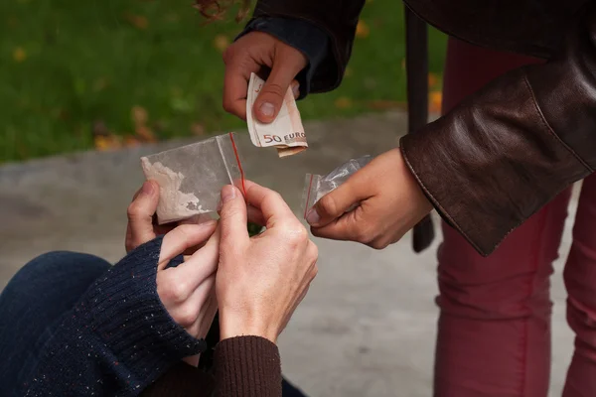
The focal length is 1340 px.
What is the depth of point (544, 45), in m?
1.062
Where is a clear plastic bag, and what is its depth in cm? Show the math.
Position in the image: (194, 177)
Endpoints: (159, 197), (237, 151)
Span in the image = sqrt((237 - 159)**2 + (197 - 151)**2) = 91 px
Physical span ~ 6.8 cm
Depth = focal length * physical span / span in the image = 1340 * 6.8 / 91 = 100.1 cm
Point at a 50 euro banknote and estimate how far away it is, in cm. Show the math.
Position in the image: (278, 127)
Endpoints: (248, 83), (296, 153)
Span in the image = sqrt((296 - 248)**2 + (153 - 83)**2) = 85 px
Physical span ~ 6.7 cm
Depth = focal length * physical span / span in the image = 1340 * 6.7 / 85 = 105.6 cm
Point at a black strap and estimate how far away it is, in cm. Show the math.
Position in the image: (418, 102)
Endpoints: (404, 5), (422, 249)
Span in the image = sqrt((422 - 404)**2 + (249 - 5)**2) = 245 px
Physical span ~ 22.1 cm
Depth = focal length * physical span / span in the image = 1340 * 22.1 / 245 = 120.9 cm
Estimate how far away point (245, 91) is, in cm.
110.2
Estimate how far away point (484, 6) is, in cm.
104.9
